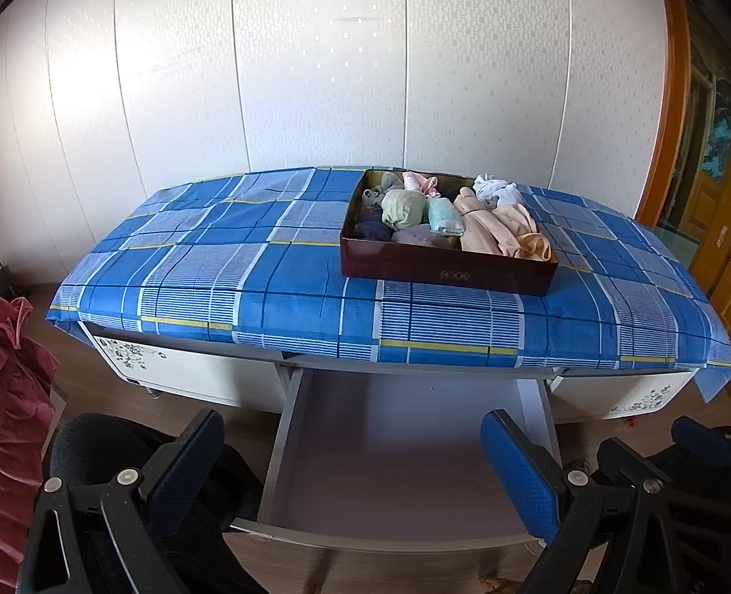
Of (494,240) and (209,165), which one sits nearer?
(494,240)

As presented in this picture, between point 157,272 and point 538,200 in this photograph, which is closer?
point 157,272

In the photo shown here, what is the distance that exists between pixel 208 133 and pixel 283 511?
873 millimetres

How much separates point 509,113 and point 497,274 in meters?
0.521

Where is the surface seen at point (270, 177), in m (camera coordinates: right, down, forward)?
(-0.222, -0.288, 0.675)

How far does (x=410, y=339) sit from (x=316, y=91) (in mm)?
616

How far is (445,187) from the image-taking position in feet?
1.811

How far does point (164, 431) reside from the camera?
619 mm

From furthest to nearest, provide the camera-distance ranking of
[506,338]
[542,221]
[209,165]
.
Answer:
[209,165] → [542,221] → [506,338]

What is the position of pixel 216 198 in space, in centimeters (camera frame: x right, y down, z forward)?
(-33.0, -22.5, 60.8)

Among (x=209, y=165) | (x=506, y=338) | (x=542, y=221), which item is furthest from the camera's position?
(x=209, y=165)

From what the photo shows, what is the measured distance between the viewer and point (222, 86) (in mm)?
585

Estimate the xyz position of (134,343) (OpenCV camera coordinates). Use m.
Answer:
(-0.465, 0.085, 0.487)

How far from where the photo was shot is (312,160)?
721 millimetres

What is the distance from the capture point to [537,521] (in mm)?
60

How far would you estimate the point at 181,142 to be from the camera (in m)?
0.676

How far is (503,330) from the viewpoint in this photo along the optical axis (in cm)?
34.0

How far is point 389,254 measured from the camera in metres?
0.359

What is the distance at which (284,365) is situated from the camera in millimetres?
497

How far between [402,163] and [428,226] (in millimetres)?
382

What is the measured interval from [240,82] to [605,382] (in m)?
1.045

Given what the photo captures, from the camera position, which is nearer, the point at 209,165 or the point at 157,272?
the point at 157,272

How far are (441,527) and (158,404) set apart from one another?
769 mm
